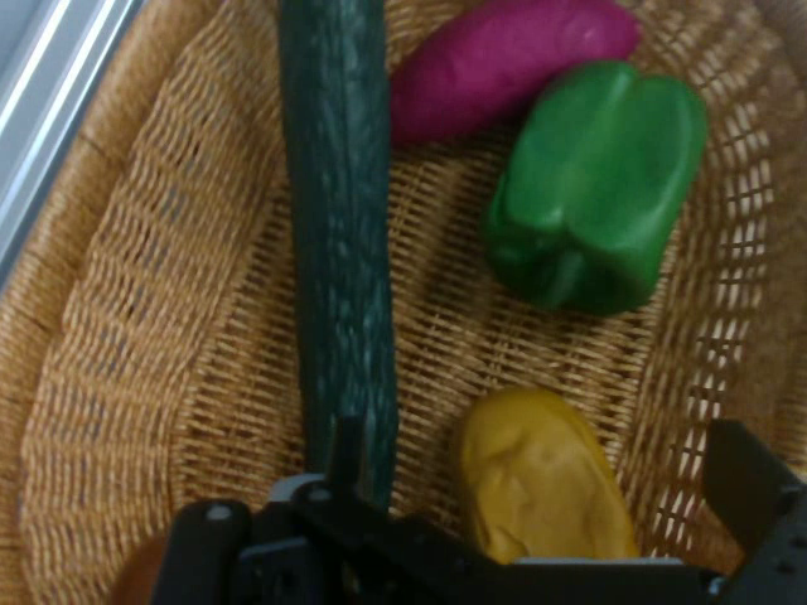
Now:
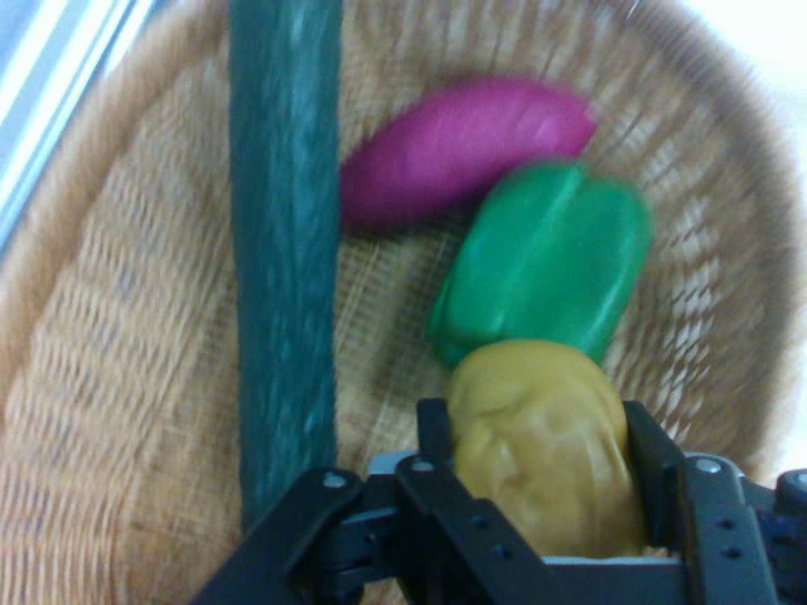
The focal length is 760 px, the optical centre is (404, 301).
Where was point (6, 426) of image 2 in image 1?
[65, 334]
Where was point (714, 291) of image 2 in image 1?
[765, 193]
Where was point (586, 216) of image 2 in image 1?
[639, 113]
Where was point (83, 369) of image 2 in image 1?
[135, 282]
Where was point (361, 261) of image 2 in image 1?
[404, 178]
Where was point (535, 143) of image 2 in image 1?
[582, 49]
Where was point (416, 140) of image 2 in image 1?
[464, 48]
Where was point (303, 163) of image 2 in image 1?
[358, 64]
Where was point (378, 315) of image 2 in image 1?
[423, 231]
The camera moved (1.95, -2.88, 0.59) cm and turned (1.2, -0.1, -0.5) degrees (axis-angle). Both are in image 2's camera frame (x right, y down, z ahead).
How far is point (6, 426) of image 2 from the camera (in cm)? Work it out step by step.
Match in image 1: (65, 334)
Lens distortion: small
Corrected for the turn = (65, 334) rotated by (-1.2, 0.1, 0.5) degrees = (66, 347)
Disparity in y = 347 − 426 = -79 px
Pixels from centre = 347 − 301 = 46 px
Depth = (focal length × move down − pixels from centre × move ahead) / disparity = (760 × (-2.88) − 46 × 0.59) / (-79) = (-2188.8 − 27.14) / (-79) = -2215.94 / (-79) = 28.0 cm
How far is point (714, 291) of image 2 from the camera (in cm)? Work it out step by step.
Match in image 1: (765, 193)
Lens distortion: small
Corrected for the turn = (765, 193) rotated by (-1.2, 0.1, 0.5) degrees = (767, 212)
Disparity in y = 212 − 291 = -79 px
Pixels from centre = 212 − 301 = -89 px
Depth = (focal length × move down − pixels from centre × move ahead) / disparity = (760 × (-2.88) − (-89) × 0.59) / (-79) = (-2188.8 − (-52.51)) / (-79) = -2136.29 / (-79) = 27.0 cm
